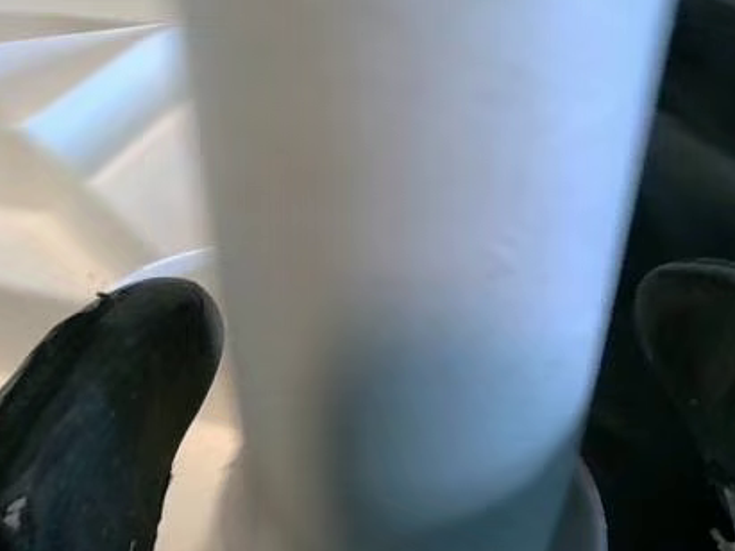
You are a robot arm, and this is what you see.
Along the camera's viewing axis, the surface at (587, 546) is 88 mm out.
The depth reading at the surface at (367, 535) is 76 mm.
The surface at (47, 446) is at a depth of 62 mm.
